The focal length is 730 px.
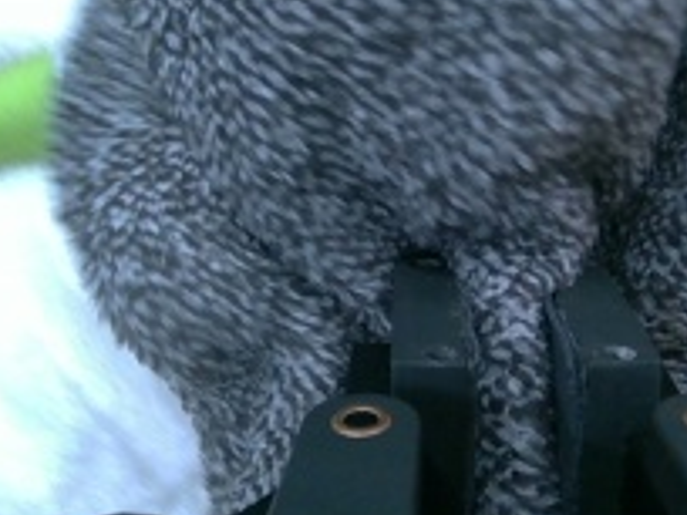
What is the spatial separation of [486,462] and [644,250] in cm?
3.5

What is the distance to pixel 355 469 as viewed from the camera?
0.065 metres

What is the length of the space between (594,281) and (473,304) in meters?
0.016

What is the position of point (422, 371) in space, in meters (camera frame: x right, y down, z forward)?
(0.008, 0.012, 0.075)

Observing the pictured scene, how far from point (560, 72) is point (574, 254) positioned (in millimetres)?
23

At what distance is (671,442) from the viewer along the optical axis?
6.5 centimetres

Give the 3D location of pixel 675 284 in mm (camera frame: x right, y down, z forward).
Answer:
(44, 4, 92)

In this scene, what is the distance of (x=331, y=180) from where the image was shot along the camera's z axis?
89 millimetres

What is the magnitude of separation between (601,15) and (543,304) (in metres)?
0.034

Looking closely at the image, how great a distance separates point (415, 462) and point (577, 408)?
0.021 m

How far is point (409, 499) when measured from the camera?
6.0cm

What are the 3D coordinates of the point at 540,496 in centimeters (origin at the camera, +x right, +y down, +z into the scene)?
(2.2, 2.7, 8.0)

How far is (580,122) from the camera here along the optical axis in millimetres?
77

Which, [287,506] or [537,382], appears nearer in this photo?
[287,506]

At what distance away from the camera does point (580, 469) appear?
0.248 ft

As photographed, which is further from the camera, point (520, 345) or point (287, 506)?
point (520, 345)

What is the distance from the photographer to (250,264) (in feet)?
0.317

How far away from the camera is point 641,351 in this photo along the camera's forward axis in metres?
0.074

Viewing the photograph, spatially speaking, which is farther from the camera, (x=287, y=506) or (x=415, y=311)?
(x=415, y=311)

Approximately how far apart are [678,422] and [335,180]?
0.047m

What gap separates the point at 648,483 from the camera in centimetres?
6.9
